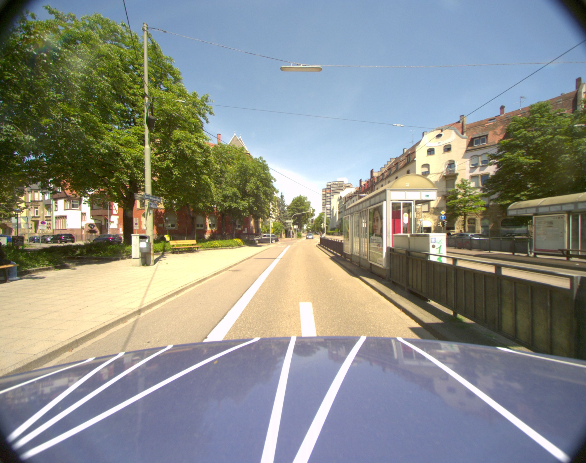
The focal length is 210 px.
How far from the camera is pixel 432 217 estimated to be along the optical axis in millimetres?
37583

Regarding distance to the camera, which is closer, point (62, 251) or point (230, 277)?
point (230, 277)

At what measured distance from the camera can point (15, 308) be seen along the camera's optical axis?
419 cm

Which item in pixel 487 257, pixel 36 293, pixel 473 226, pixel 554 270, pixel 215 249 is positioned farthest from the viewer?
pixel 473 226

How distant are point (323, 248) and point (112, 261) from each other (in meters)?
14.6

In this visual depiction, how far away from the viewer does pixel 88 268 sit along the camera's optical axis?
854 cm

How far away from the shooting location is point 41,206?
45168 mm

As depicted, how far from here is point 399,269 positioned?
4.96m

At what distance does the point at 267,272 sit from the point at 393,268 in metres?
5.04

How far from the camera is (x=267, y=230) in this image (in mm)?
45448

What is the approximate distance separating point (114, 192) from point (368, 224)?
15914 mm

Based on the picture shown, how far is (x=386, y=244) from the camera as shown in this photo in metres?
5.61

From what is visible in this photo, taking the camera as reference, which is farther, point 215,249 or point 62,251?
point 215,249

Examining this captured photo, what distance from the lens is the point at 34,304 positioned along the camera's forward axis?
449cm

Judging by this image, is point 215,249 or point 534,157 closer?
point 215,249

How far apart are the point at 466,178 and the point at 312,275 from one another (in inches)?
1598

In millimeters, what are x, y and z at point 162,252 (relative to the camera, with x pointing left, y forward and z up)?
(8133, 12713, -1176)

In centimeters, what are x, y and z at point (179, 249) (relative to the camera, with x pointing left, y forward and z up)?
(713, 1283, -98)

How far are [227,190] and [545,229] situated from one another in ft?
70.9

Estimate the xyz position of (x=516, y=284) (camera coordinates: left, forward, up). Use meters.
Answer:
(-2.44, 2.26, -0.55)

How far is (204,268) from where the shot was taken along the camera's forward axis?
930 centimetres

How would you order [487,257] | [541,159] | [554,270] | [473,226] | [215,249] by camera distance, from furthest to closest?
1. [473,226]
2. [541,159]
3. [215,249]
4. [487,257]
5. [554,270]

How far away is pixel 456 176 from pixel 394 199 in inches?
1584
